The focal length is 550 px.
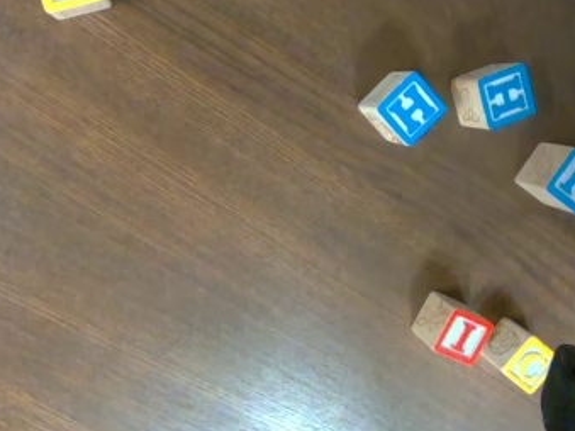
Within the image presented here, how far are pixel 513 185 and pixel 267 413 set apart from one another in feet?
0.705

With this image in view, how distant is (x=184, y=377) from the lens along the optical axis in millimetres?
344

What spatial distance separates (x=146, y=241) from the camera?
319mm

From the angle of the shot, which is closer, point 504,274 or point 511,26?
point 511,26

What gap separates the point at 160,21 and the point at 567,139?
0.263 metres

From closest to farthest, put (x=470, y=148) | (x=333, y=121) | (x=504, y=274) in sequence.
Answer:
(x=333, y=121)
(x=470, y=148)
(x=504, y=274)

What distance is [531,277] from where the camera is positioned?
1.250ft

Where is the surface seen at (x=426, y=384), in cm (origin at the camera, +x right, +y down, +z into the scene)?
(9.2, 11.3, 38.3)

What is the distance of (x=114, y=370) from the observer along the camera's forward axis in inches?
13.11

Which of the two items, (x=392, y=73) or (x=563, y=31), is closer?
(x=392, y=73)

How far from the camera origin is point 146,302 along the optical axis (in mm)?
328

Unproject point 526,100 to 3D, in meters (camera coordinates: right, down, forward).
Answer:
(0.133, -0.064, 0.318)

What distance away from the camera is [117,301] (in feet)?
1.061

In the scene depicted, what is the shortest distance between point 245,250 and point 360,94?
115 millimetres

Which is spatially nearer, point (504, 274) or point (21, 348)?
point (21, 348)

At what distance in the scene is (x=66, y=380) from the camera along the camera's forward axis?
32.8 centimetres

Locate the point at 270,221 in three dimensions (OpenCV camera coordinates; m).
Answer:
(-0.011, 0.003, 0.333)

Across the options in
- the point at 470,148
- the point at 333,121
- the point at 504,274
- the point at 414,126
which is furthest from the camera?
the point at 504,274

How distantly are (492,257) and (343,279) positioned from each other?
0.331ft

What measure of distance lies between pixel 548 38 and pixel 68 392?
36.5cm

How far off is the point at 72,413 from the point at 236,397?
102 mm

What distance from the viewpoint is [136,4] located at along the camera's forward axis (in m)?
0.288

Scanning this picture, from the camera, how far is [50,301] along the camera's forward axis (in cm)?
31.4
